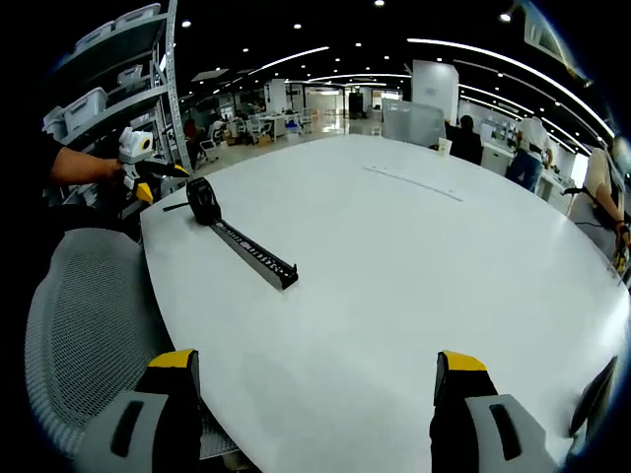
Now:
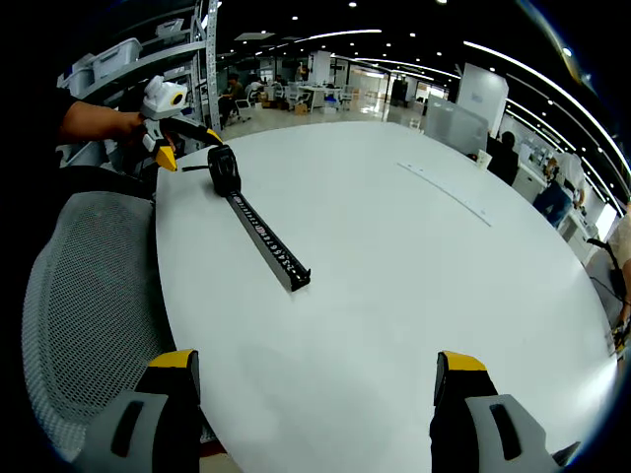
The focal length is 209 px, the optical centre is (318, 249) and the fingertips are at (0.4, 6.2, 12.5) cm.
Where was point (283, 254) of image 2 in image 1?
[269, 260]
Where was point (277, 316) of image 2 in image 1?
[271, 317]
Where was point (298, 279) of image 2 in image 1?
[286, 276]
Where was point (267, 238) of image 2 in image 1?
[253, 250]
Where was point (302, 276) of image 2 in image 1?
[290, 273]
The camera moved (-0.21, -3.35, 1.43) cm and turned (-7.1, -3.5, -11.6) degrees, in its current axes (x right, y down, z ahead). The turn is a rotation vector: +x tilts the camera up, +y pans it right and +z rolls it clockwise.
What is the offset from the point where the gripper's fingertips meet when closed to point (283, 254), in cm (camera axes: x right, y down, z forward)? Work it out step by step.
Same point in image 1: (269, 260)
Lens distortion: small
Corrected for the turn = (269, 260) rotated by (7.1, 3.5, 11.6) degrees = (283, 226)
Disparity in y = 226 - 254 = -28 px
Pixels from centre = 226 - 249 = -23 px
Depth = (focal length * move down - pixels from centre * move ahead) / disparity = (209 * (-3.35) - (-23) * 1.43) / (-28) = (-700.15 - (-32.89)) / (-28) = -667.26 / (-28) = 23.8 cm
Right of the camera = (x - centre x) * depth / focal length = (283 - 318) * 23.8 / 209 = -4.0 cm
Down from the camera = (y - centre y) * depth / focal length = (254 - 249) * 23.8 / 209 = 0.6 cm
From the fingertips = (right, down, depth) - fingertips = (-4.0, 0.6, 23.8) - (0.4, 6.2, 12.5) = (-4.4, -5.6, 11.3) cm
Between the fingers? no
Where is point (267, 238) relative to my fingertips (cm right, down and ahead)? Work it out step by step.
Same point in image 1: (253, 250)
Lens distortion: small
Corrected for the turn = (253, 250) rotated by (7.1, 3.5, 11.6) degrees = (270, 213)
Disparity in y = 213 - 238 = -25 px
Pixels from centre = 213 - 249 = -36 px
Depth = (focal length * move down - pixels from centre * move ahead) / disparity = (209 * (-3.35) - (-36) * 1.43) / (-25) = (-700.15 - (-51.48)) / (-25) = -648.67 / (-25) = 25.9 cm
Right of the camera: about -6.5 cm
Down from the camera: about -1.4 cm
From the fingertips = (right, down, depth) - fingertips = (-6.5, -1.4, 25.9) - (0.4, 6.2, 12.5) = (-6.9, -7.6, 13.4) cm
Between the fingers? no
